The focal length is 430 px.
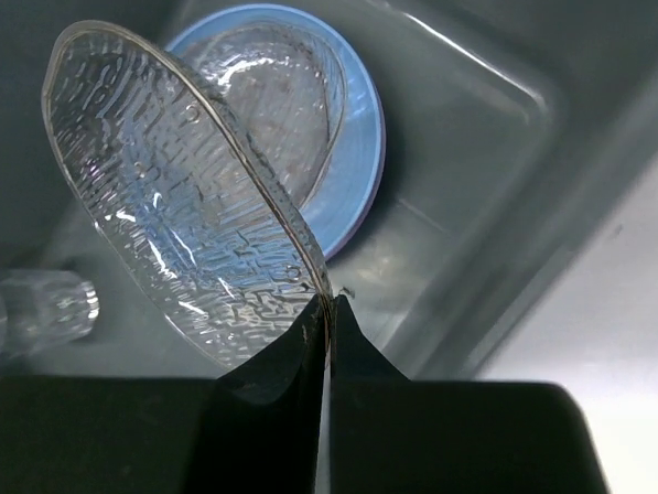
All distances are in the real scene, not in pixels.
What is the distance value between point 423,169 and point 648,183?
5.69 inches

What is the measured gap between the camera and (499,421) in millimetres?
31

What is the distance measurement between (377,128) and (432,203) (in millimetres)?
70

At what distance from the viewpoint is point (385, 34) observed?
318mm

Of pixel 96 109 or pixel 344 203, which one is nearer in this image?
pixel 96 109

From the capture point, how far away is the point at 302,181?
303mm

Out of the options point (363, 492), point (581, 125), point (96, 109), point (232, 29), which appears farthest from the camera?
point (232, 29)

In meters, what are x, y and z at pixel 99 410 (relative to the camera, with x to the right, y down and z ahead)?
(-0.017, 0.012, 0.033)

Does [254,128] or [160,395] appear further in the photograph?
[254,128]

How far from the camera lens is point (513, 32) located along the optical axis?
0.269 m

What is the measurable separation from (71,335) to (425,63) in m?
0.383

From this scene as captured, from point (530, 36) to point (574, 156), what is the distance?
0.082 meters

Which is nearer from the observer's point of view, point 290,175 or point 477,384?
point 477,384

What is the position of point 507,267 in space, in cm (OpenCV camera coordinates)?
(12.4, 1.4, 29.4)

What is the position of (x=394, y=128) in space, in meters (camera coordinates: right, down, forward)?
(0.048, -0.087, 0.316)

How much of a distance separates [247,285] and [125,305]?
0.865ft

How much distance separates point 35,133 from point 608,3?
0.416 m

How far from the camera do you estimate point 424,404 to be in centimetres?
3.2

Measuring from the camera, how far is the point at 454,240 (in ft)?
0.987

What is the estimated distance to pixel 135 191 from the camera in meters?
0.196

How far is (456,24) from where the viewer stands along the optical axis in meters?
0.294

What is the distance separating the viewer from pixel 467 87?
11.81 inches

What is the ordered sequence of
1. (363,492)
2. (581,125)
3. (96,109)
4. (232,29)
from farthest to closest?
(232,29) → (581,125) → (96,109) → (363,492)
